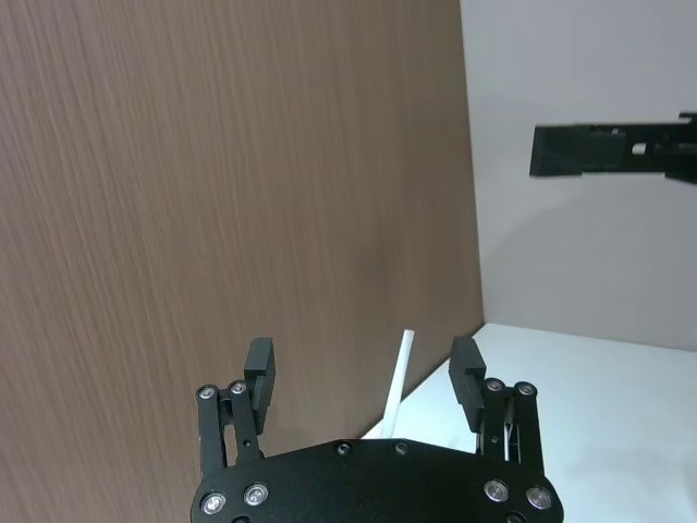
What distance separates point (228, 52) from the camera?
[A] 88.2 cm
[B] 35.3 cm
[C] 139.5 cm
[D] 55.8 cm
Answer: B
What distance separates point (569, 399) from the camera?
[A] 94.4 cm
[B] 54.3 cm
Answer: B
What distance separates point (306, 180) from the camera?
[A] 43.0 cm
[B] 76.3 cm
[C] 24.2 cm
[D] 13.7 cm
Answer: A
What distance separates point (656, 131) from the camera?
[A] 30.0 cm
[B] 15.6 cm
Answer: B
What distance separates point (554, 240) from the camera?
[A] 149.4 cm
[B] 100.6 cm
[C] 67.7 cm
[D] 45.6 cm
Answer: C
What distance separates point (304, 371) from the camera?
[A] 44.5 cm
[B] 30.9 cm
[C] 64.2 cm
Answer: A
